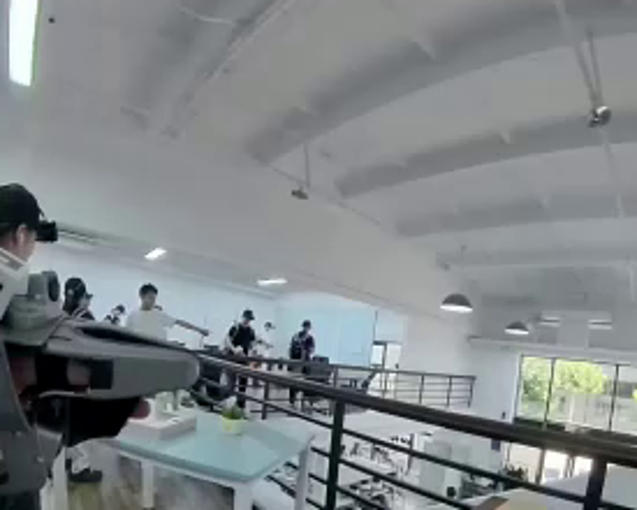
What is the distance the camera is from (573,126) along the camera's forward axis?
3.055 metres

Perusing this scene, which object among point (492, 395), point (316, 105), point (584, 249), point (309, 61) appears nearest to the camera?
point (309, 61)

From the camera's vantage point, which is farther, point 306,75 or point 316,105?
point 316,105

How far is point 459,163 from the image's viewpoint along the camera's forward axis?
4071mm

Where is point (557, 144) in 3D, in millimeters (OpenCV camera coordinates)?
(2393, -1302, 3192)

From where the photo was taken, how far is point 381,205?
19.396 ft

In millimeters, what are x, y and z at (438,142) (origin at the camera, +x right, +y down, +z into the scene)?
(1349, -1375, 4034)

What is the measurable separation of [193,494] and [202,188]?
11.655 feet

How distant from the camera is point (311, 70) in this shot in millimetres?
3275

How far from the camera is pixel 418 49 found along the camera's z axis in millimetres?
2764

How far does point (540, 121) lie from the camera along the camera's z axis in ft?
10.426

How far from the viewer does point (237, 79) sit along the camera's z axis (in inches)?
137.96

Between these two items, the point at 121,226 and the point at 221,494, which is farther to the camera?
the point at 121,226

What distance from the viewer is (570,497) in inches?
32.97

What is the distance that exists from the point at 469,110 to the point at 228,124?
8.722ft

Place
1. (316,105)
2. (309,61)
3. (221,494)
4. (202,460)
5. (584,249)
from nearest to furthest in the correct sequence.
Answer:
(202,460), (221,494), (309,61), (316,105), (584,249)

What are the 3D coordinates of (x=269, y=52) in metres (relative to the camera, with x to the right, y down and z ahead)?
(-0.478, -1.773, 3.110)

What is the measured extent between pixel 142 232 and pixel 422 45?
138.82 inches

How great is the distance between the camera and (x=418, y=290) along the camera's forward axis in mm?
6272

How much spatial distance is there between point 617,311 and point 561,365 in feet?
4.976

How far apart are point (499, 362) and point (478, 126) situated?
4.312m

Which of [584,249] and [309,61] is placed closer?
[309,61]

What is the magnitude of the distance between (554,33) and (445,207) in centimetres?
356.8
